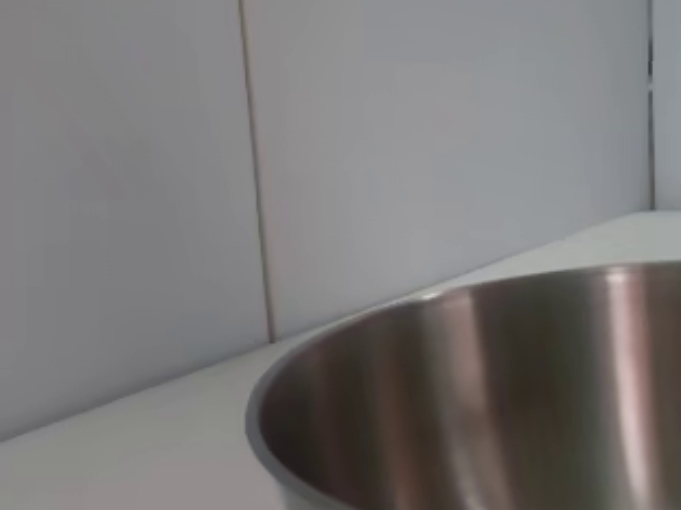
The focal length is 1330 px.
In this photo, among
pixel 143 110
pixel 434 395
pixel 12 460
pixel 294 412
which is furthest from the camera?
pixel 143 110

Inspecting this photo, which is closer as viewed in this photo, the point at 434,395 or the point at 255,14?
the point at 434,395

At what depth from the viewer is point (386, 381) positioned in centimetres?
37.2

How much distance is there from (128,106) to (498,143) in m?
0.29

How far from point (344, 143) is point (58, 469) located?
263 millimetres

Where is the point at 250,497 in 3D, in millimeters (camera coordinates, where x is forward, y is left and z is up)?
(487, 33, -89)

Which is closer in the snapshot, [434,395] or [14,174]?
[434,395]

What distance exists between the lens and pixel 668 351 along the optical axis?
409 mm

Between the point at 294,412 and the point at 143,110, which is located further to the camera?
the point at 143,110

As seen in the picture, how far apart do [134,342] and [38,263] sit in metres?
0.07

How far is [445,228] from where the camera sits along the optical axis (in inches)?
31.25

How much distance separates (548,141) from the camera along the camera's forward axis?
2.846 ft

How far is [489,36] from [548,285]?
421 mm

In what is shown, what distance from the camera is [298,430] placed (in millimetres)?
327

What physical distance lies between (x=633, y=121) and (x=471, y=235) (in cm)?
20.2

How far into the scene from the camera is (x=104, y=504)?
493 mm

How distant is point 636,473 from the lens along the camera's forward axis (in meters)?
0.40

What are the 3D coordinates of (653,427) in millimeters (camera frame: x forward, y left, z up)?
(405, -97, -53)

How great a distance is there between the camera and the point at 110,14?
60.3 cm

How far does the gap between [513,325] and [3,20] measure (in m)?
0.27

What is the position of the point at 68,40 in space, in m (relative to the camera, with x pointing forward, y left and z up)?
(0.589, 0.116, 0.092)

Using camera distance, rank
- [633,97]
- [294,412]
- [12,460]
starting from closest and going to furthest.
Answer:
[294,412], [12,460], [633,97]

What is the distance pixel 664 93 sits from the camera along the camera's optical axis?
952 millimetres
